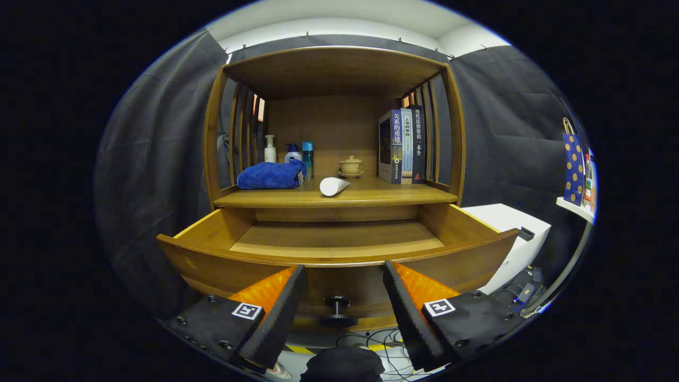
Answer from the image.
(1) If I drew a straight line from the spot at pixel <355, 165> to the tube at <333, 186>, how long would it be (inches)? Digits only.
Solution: 10
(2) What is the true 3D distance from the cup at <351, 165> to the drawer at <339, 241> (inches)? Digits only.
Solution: 12
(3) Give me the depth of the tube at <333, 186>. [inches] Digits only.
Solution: 14
